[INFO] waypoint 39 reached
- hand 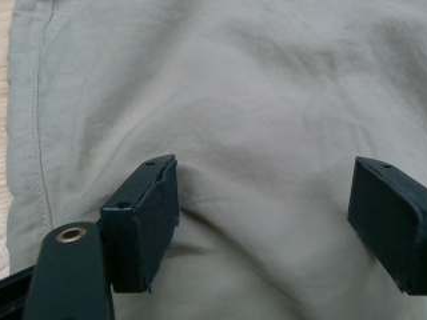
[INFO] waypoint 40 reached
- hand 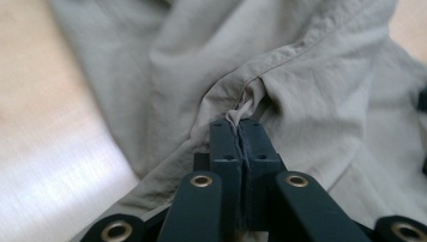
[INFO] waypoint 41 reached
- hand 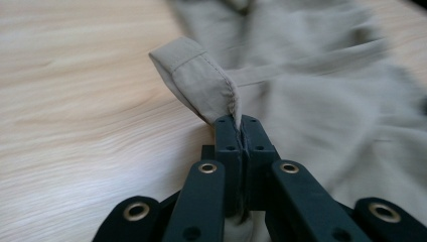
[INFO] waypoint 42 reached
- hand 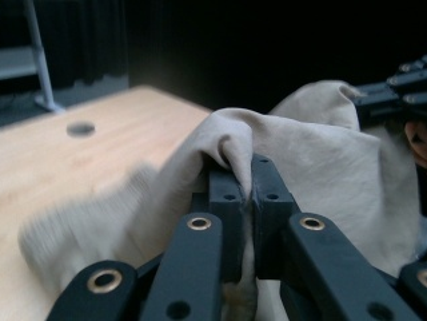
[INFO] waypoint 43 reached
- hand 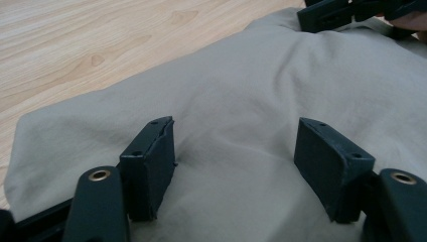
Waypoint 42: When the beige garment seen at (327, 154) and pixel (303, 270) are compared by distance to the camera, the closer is pixel (303, 270).
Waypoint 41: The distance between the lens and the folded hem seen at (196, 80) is 13 cm.
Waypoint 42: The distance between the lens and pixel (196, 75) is 132 cm.
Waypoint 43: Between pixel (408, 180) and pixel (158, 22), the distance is 24 cm.
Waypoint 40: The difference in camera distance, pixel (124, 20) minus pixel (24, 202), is 5 cm.
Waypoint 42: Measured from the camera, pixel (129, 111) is 62 cm away.
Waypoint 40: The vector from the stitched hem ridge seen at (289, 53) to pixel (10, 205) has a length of 15 cm.
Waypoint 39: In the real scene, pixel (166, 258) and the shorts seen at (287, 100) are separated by 8 cm, point to point.
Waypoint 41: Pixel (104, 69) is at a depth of 20 cm.
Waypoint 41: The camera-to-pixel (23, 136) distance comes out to 15 cm.
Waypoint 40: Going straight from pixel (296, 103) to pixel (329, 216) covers 8 cm.
